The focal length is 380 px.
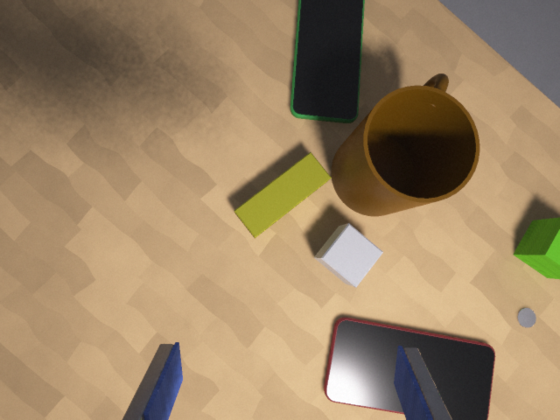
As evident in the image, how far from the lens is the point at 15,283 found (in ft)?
1.118

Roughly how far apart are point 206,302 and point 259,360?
0.072 m

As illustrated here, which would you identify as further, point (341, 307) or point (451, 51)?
point (451, 51)

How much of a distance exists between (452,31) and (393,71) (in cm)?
8.1

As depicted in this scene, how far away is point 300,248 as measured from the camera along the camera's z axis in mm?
365

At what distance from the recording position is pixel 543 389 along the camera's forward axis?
1.209 feet

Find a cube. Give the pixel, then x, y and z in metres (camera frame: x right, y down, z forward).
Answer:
(348,255), at (0.060, 0.039, 0.327)

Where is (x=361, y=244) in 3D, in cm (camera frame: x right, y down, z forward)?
(7.1, 3.0, 32.9)

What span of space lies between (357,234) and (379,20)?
0.233 metres

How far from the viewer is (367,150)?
0.267m

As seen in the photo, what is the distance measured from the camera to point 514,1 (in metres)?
1.288

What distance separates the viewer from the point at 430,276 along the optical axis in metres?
0.372

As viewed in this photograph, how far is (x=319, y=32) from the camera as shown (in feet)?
1.251

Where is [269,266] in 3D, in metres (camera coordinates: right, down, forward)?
(-0.010, 0.054, 0.360)

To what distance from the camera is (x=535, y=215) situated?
0.387 metres

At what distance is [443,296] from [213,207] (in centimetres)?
24.1

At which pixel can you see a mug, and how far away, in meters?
(407, 151), 0.379 meters

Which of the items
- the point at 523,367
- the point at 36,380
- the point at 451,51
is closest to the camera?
the point at 36,380

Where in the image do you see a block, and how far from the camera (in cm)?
(282, 195), 34.4 cm

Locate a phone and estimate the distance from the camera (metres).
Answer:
(374, 362), 0.350 metres

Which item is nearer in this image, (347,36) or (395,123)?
(395,123)

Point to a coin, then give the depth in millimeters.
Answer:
(526, 318), 373 millimeters
